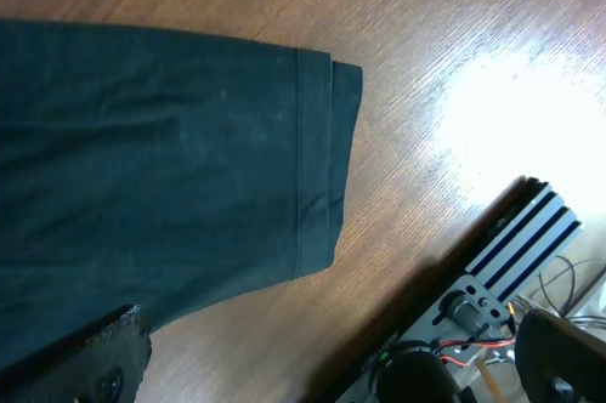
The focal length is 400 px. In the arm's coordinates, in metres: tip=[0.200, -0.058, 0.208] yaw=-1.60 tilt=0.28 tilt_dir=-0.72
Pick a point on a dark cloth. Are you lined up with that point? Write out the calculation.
Dark cloth: at (149, 142)
Going straight down, the gripper lands at: (282, 170)
Offset right in the picture ≈ -0.094 m
Offset up in the picture ≈ 0.022 m
Picture right, in the arm's axes = (cos(yaw), sin(yaw)) = (cos(-1.60), sin(-1.60)) = (-0.029, -1.000)
Picture up, in the arm's axes = (-sin(yaw), cos(yaw)) = (1.000, -0.029)
Move = offset right × picture right + offset up × picture up = -0.094 × (-0.029, -1.000) + 0.022 × (1.000, -0.029) = (0.025, 0.093) m
New position = tip + move = (0.200, -0.058) + (0.025, 0.093) = (0.225, 0.035) m
Distance to move = √(0.025² + 0.093²) = 0.096 m
Lined up (within 0.02 m)? 0.096 ≥ 0.02, so no
